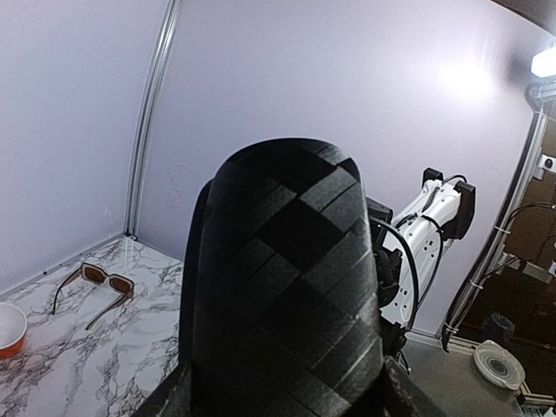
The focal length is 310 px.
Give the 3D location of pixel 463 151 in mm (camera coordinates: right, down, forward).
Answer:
(449, -140, 648)

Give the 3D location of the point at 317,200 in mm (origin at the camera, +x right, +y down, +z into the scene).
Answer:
(13, -3, 99)

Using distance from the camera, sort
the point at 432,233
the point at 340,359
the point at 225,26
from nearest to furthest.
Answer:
the point at 340,359, the point at 432,233, the point at 225,26

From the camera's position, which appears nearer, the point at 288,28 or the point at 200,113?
the point at 288,28

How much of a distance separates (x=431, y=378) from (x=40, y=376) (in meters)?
0.802

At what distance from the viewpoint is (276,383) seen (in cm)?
7.3

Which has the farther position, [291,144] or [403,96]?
[403,96]

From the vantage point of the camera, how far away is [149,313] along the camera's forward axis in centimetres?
59.3

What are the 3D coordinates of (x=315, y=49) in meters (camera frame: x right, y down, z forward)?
(0.090, -0.390, 0.687)

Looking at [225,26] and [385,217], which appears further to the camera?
[225,26]

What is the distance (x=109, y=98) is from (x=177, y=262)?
480 mm

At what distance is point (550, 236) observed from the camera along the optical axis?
645mm

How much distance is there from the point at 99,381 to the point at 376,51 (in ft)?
2.898

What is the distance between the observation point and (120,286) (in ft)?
2.015

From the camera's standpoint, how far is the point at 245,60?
737 millimetres

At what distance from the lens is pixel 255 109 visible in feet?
2.499

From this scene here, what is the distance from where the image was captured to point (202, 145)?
0.821 metres

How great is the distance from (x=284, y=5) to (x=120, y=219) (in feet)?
2.539

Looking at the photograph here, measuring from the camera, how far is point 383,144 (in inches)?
27.52

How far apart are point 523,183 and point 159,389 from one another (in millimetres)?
843

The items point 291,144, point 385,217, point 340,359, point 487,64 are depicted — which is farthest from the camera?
point 487,64

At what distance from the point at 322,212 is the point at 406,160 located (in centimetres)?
67.5

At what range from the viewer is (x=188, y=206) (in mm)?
875
